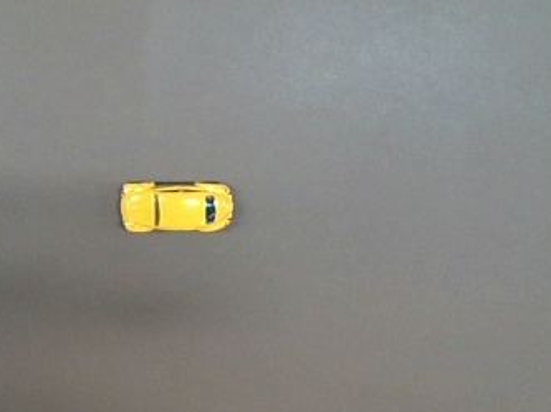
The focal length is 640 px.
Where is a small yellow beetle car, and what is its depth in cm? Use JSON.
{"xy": [176, 207], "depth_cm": 58.8}
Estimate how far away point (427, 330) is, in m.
0.64
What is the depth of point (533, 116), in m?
0.59
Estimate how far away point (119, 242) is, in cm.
63.4
